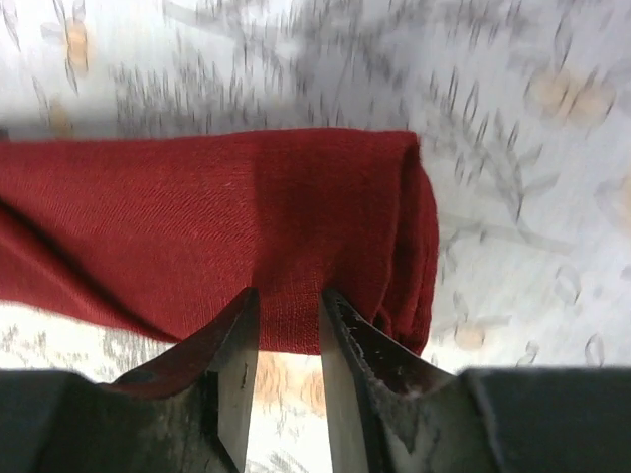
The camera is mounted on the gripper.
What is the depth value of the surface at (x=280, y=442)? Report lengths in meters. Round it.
Roughly 0.21 meters.

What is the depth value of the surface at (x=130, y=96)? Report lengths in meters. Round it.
Roughly 0.15 meters.

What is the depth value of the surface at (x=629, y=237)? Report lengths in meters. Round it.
Roughly 0.12 meters.

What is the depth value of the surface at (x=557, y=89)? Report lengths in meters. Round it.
Roughly 0.11 meters.

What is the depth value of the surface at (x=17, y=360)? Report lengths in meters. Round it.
Roughly 0.27 meters.

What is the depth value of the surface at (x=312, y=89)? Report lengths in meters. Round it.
Roughly 0.13 meters.

